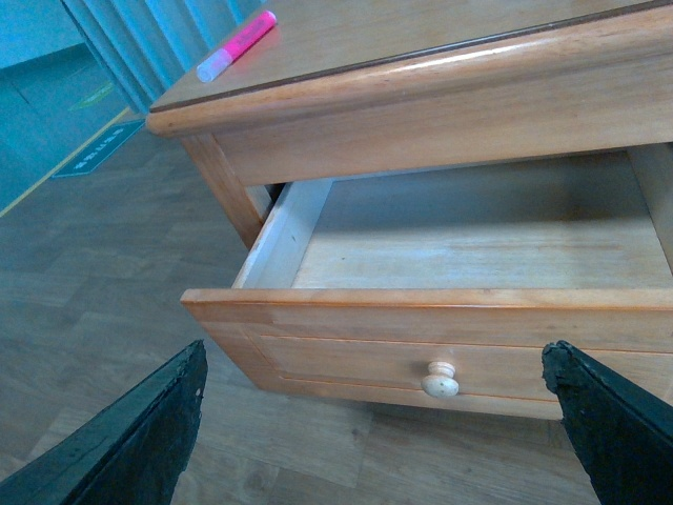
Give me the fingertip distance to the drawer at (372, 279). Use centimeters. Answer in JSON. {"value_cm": 31.0}
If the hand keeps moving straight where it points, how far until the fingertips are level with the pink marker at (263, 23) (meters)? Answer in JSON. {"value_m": 0.384}
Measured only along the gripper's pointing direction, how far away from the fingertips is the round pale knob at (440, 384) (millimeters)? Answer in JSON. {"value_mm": 117}
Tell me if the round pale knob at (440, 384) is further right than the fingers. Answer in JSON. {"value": true}
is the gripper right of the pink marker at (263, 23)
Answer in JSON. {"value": true}
